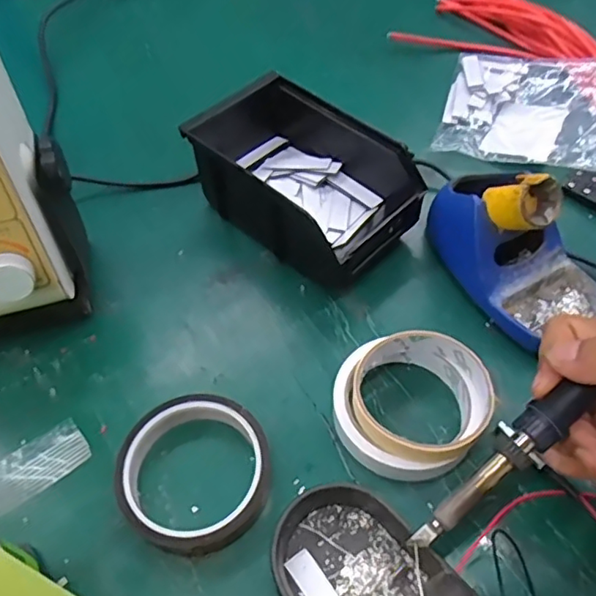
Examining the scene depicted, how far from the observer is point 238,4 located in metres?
0.69

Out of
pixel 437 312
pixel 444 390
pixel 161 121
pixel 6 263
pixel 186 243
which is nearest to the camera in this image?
pixel 6 263

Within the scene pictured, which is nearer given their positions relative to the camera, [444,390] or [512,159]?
[444,390]

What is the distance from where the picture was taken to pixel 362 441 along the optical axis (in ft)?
1.15

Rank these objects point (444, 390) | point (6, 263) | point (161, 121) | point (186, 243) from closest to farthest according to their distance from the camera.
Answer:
point (6, 263) < point (444, 390) < point (186, 243) < point (161, 121)

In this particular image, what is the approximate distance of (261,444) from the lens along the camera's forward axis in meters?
0.36

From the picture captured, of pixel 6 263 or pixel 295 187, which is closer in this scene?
pixel 6 263

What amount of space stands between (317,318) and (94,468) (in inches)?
7.22

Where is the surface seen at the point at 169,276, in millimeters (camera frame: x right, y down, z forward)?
(-101, -17, 451)

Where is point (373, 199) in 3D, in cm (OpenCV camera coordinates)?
(6.1, -8.1, 47.0)

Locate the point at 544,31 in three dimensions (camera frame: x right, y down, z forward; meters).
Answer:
(0.252, -0.273, 0.588)

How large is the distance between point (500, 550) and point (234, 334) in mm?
221

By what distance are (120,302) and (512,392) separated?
0.29 m

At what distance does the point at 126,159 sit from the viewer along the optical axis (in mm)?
535

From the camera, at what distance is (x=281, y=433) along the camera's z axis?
37.7 centimetres

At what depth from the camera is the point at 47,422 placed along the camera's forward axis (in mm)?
384

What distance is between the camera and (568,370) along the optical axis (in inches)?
10.84

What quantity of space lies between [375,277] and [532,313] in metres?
0.12

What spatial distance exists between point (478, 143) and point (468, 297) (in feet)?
0.55

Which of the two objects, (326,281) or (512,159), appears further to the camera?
(512,159)

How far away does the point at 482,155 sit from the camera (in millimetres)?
512

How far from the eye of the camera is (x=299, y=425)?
0.38 metres

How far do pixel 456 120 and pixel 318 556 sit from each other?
0.40 metres
